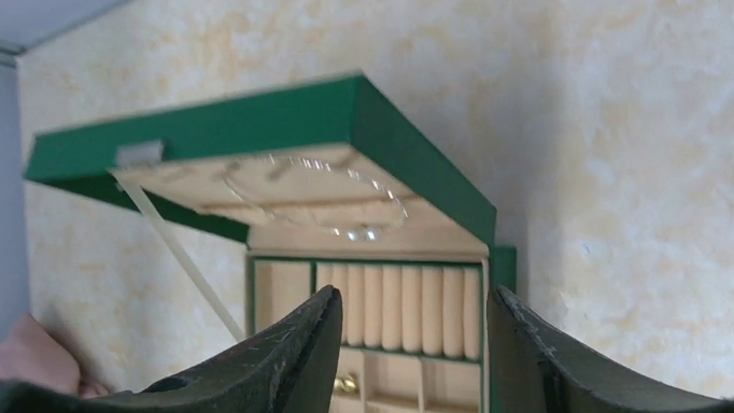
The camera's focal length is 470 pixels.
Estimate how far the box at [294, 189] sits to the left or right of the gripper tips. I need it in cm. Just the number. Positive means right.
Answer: -7.4
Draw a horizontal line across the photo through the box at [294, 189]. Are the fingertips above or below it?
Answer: below
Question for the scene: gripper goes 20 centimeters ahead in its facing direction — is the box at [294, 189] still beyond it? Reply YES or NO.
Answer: NO
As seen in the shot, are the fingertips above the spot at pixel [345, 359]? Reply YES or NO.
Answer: YES
